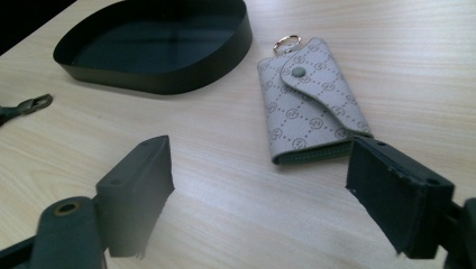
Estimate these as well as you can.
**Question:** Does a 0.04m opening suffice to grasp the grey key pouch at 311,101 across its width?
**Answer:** No.

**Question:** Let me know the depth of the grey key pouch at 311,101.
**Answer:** Its depth is about 17.1cm.

